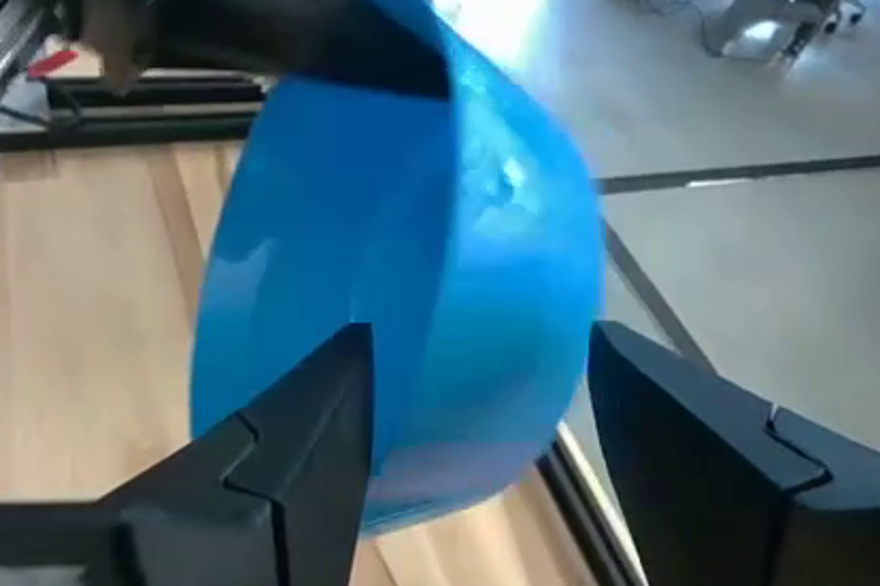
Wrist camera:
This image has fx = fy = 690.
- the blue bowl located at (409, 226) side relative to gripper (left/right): left
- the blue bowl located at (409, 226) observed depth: 18.3 cm
